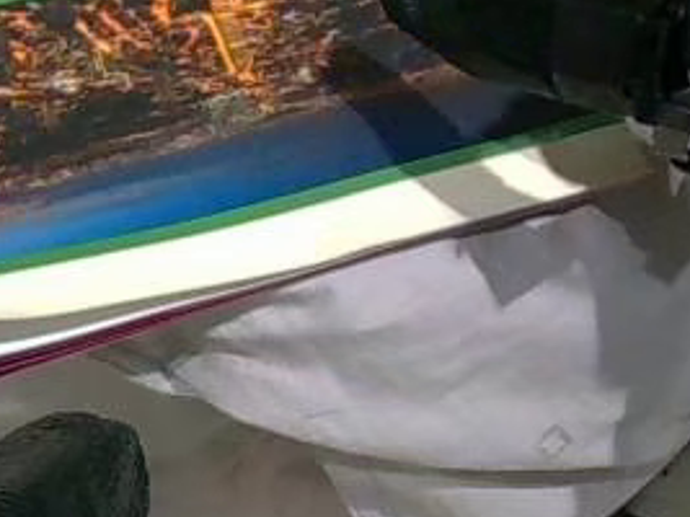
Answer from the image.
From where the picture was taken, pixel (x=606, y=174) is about 30 cm away.
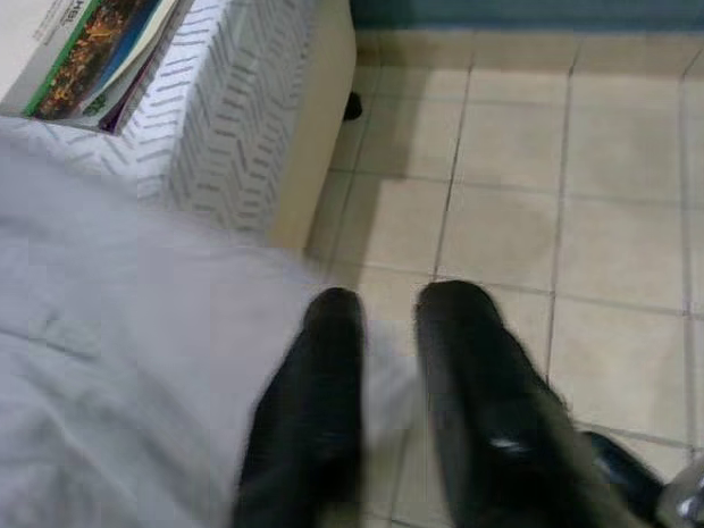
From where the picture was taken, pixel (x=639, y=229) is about 74 cm away.
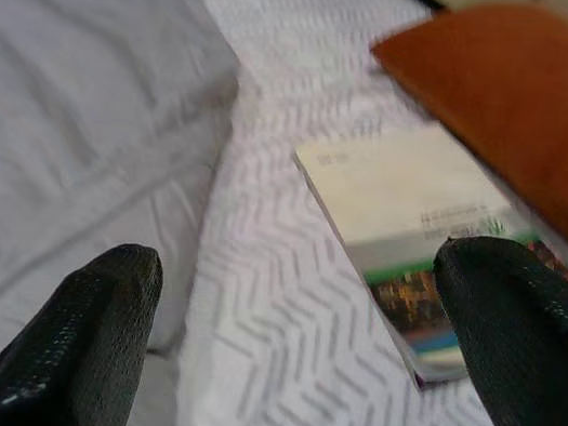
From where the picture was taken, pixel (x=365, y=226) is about 43 cm away.
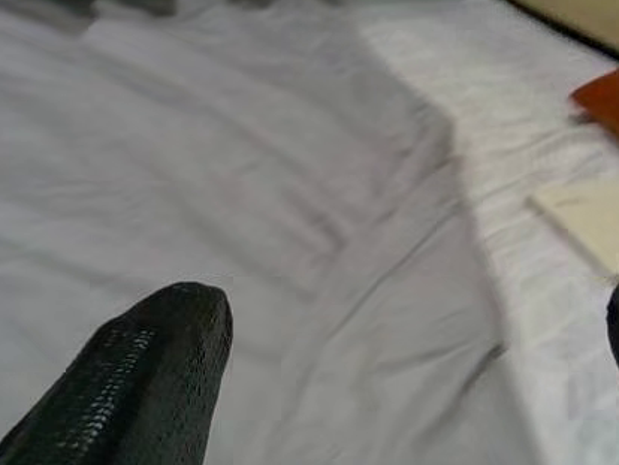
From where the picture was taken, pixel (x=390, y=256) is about 47 cm away.
